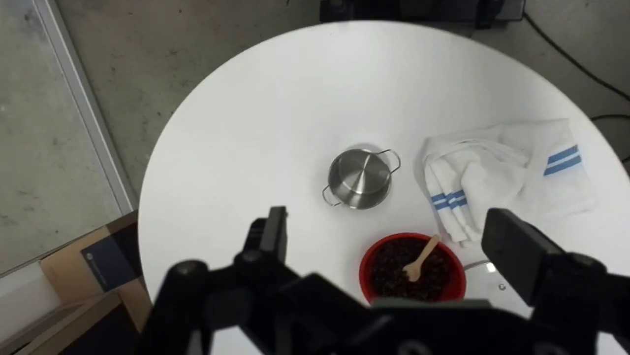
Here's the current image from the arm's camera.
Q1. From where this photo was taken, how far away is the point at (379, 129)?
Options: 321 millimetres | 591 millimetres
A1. 591 millimetres

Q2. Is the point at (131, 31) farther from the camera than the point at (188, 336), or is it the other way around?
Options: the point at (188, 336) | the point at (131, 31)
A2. the point at (131, 31)

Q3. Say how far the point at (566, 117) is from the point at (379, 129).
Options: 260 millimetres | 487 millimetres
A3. 260 millimetres

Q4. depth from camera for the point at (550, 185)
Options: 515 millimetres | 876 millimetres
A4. 515 millimetres

